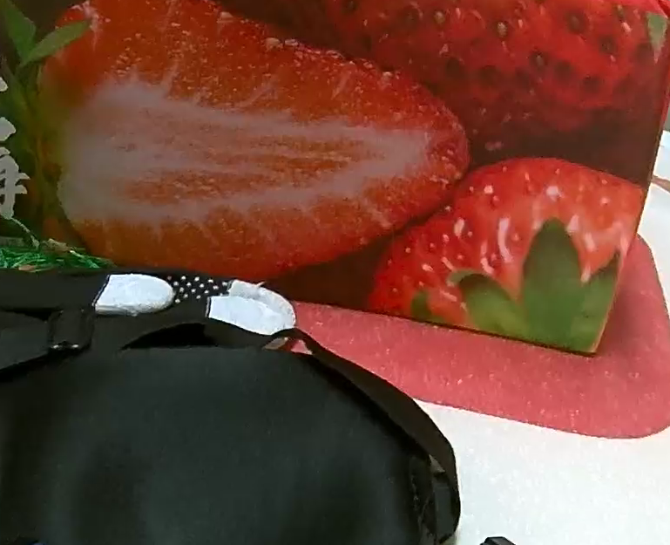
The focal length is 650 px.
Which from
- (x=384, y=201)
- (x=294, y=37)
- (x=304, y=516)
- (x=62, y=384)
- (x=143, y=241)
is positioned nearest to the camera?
(x=304, y=516)

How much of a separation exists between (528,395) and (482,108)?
9.3 centimetres

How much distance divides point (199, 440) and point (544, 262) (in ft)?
0.417

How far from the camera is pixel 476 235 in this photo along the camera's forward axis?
0.699 ft

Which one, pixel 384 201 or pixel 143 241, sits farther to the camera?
pixel 143 241

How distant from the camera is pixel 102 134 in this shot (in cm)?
22.7

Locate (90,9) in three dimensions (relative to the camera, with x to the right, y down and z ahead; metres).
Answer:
(-0.080, -0.094, 0.200)

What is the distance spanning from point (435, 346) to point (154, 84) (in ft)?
0.435

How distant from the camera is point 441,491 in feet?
0.510

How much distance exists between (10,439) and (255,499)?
6.7 cm

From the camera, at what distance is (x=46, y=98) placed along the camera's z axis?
0.223 meters

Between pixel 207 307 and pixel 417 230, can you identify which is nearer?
pixel 207 307

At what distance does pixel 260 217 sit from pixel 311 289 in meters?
0.033

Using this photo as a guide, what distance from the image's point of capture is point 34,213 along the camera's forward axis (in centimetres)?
25.4

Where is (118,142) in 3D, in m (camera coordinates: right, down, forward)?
(-0.077, -0.049, 0.226)

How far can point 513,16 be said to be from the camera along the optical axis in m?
0.173

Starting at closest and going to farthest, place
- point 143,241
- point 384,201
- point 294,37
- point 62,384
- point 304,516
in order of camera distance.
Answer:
1. point 304,516
2. point 62,384
3. point 294,37
4. point 384,201
5. point 143,241

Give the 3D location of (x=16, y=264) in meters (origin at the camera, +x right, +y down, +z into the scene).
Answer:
(-0.132, -0.007, 0.251)

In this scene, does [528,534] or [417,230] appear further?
[417,230]

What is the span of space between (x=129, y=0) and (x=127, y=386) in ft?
0.417

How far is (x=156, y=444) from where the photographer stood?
15.3cm

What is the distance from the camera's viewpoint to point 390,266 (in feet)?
0.748

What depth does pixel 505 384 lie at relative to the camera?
21.1 centimetres
